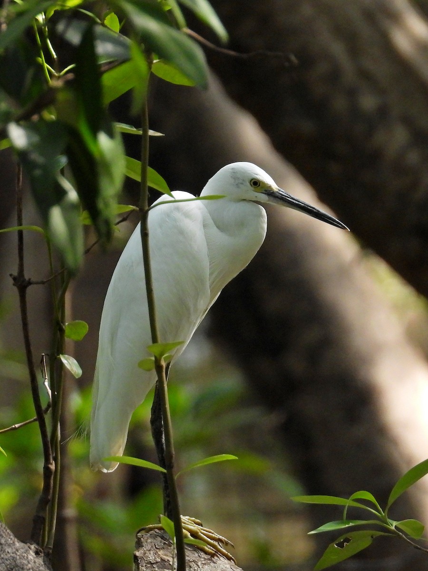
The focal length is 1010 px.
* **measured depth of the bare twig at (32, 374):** 81.7cm
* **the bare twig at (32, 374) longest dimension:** 31.2cm
